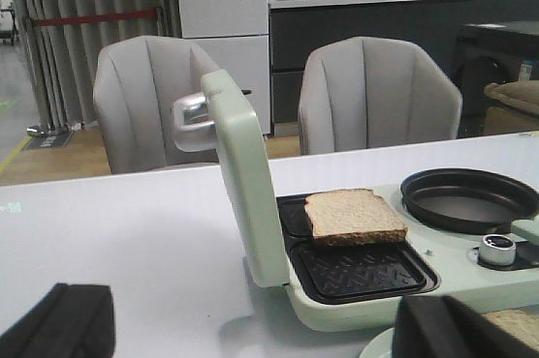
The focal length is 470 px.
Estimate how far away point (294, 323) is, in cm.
50.8
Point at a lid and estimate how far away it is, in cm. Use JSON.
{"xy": [241, 152], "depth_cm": 36.0}
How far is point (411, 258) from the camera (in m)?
0.506
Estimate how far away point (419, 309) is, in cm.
10.0
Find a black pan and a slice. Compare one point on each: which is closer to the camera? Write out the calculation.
Black pan: at (451, 198), depth ≈ 64.5 cm
Slice: at (347, 217), depth ≈ 57.4 cm
Depths: 57.4 < 64.5
Closer: slice
